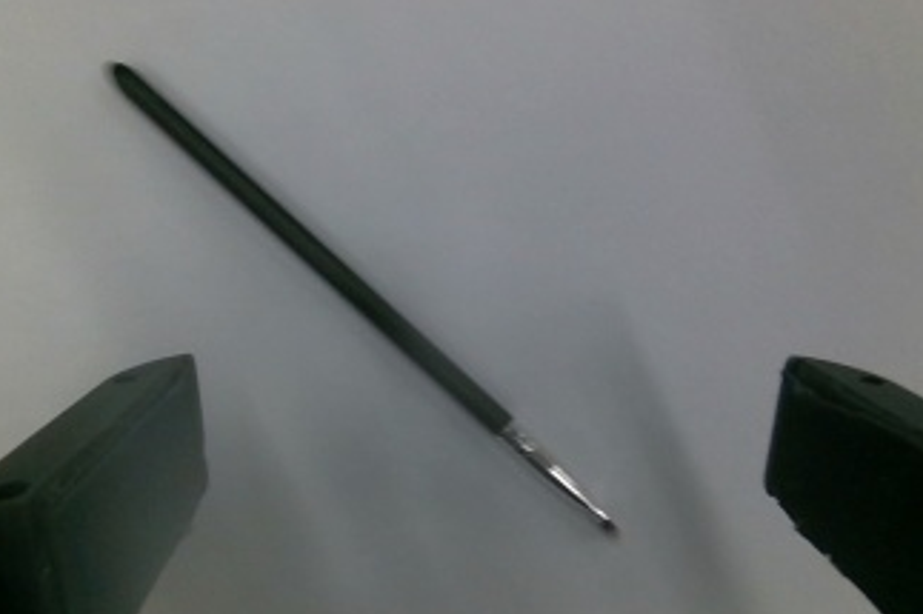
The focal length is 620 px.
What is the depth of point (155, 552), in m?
0.077
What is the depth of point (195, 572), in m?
0.144
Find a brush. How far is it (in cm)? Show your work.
Position in the image: (327, 261)
Endpoints: (112, 68), (617, 528)
Apparent span = √((617 − 112)² + (528 − 68)²) = 683 px
Physical span ≈ 15.2 cm
Depth = focal length × physical span ÷ apparent span = 620 × 15.2 ÷ 683 = 13.8 cm
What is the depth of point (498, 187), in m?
0.137
